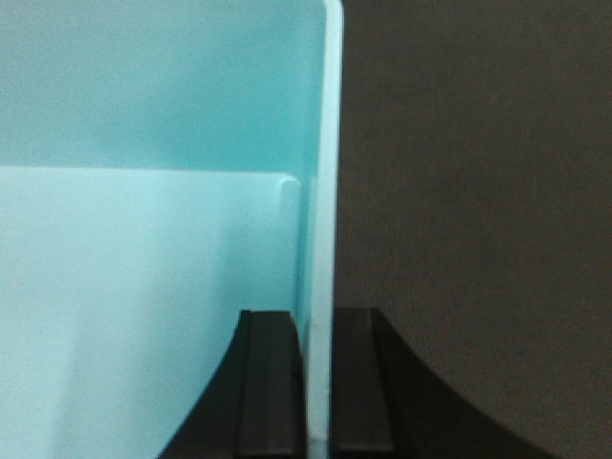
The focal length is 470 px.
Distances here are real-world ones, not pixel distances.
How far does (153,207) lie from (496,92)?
41.1cm

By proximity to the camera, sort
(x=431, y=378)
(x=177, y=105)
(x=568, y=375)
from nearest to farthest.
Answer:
1. (x=431, y=378)
2. (x=177, y=105)
3. (x=568, y=375)

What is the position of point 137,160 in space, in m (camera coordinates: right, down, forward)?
(-0.079, -0.025, 0.221)

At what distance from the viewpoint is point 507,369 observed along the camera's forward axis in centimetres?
35.4

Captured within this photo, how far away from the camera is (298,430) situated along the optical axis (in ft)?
0.26

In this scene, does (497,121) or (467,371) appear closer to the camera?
(467,371)

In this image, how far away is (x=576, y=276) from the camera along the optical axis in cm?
39.1

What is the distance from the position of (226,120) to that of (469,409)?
161mm

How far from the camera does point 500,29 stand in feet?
1.81

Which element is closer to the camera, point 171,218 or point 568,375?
point 171,218

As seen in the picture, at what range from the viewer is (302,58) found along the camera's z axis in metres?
0.17

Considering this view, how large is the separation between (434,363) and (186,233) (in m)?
0.23

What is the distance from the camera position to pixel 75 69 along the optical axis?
185mm

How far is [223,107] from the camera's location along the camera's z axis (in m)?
0.20

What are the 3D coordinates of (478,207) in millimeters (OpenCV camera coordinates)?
(154, -6, 427)

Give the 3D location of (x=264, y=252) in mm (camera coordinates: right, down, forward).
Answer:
(-19, 17, 212)

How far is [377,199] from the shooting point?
436 mm

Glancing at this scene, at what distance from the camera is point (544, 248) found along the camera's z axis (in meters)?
0.40

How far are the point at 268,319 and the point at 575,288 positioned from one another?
359mm

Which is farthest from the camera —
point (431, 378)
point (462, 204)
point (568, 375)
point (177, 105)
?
point (462, 204)

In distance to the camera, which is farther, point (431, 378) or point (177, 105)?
point (177, 105)

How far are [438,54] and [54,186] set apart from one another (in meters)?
0.44

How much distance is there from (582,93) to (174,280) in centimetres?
47.5
